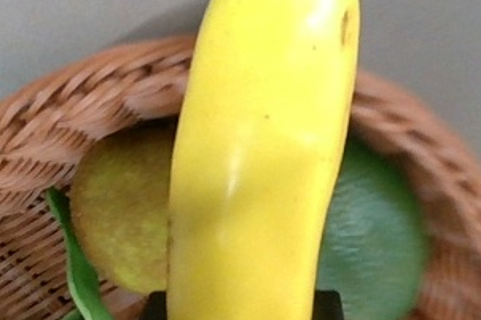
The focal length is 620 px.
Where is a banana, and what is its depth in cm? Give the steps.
Location: (274, 59)
Endpoints: (170, 172), (331, 192)
Apparent size = sqrt((331 - 170)**2 + (192 - 172)**2) = 162 px
Actual size ~ 3.6 cm
Depth = focal length * actual size / apparent size = 620 * 3.6 / 162 = 13.8 cm
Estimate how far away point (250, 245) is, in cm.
12.9
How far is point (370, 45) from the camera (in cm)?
27.7
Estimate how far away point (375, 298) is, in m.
0.220
